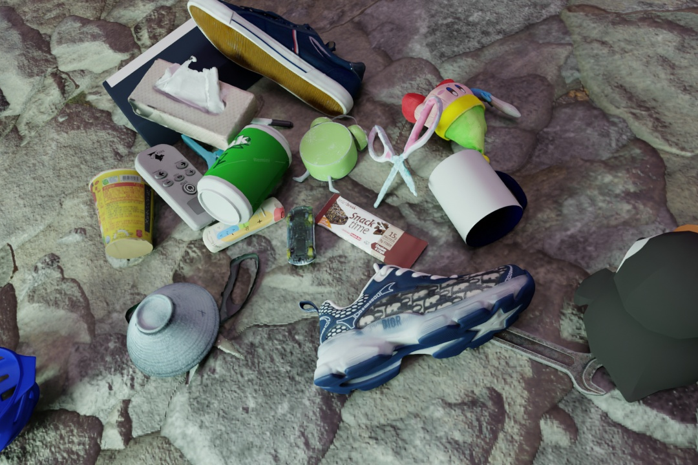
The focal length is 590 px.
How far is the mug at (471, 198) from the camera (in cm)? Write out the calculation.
Edges: (452, 154), (506, 234)
True span across the line of sight: about 12.3 cm
Span in pixels = sqrt((506 - 452)^2 + (234 - 154)^2) = 97 px
Depth = focal length * true span / span in pixels = 590 * 12.3 / 97 = 74.8 cm
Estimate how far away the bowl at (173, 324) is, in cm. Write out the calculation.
Edges: (173, 283), (173, 376)
True span across the line of sight: about 12.3 cm
Span in pixels = 376 - 283 = 93 px
Depth = focal length * true span / span in pixels = 590 * 12.3 / 93 = 78.0 cm
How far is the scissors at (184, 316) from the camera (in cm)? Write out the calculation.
Edges: (126, 338), (254, 286)
True span across the line of sight: about 19.2 cm
Span in pixels = sqrt((254 - 126)^2 + (338 - 286)^2) = 138 px
Depth = focal length * true span / span in pixels = 590 * 19.2 / 138 = 82.1 cm
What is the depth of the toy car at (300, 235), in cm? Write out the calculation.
Edges: (300, 206), (301, 265)
True span across the line of sight: about 8.3 cm
Span in pixels = sqrt((301 - 300)^2 + (265 - 206)^2) = 59 px
Depth = focal length * true span / span in pixels = 590 * 8.3 / 59 = 83.0 cm
